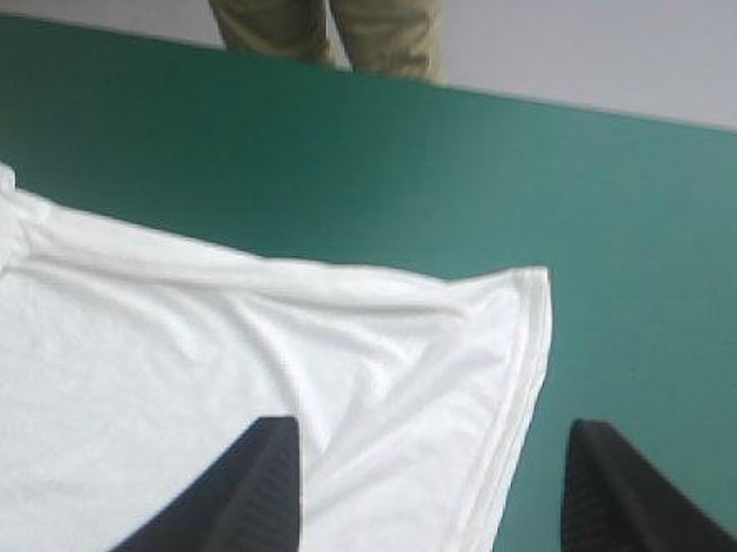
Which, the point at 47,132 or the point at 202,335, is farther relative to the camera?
the point at 47,132

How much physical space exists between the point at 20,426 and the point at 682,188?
52.3 centimetres

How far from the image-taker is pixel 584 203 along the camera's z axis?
0.659 metres

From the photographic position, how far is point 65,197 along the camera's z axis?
673 mm

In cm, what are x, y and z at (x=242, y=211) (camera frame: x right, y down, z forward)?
(-10.0, -5.1, 65.9)

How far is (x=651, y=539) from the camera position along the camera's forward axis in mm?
84

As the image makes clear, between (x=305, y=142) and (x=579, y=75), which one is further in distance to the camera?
(x=579, y=75)

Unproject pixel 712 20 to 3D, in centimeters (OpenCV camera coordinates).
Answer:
(91.4, -67.9, 212.9)

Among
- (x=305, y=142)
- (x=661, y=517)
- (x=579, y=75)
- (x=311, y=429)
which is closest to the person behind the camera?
(x=661, y=517)

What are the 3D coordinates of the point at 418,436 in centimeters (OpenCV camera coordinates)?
(3.2, 10.1, 51.7)

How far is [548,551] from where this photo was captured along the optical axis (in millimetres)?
471

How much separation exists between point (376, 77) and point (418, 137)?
0.096 meters

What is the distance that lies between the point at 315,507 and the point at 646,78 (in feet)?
5.744

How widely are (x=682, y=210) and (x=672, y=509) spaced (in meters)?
0.607

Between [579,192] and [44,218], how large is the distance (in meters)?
0.422

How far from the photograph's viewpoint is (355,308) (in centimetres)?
58.8

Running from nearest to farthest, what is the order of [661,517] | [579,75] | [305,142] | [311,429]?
[661,517], [311,429], [305,142], [579,75]

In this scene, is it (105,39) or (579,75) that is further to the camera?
(579,75)

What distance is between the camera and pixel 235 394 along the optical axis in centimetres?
54.3

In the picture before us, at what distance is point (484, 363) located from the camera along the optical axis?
552 mm

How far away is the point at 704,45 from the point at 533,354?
1794 mm

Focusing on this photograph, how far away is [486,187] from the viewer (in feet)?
2.213

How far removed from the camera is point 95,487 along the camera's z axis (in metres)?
0.505
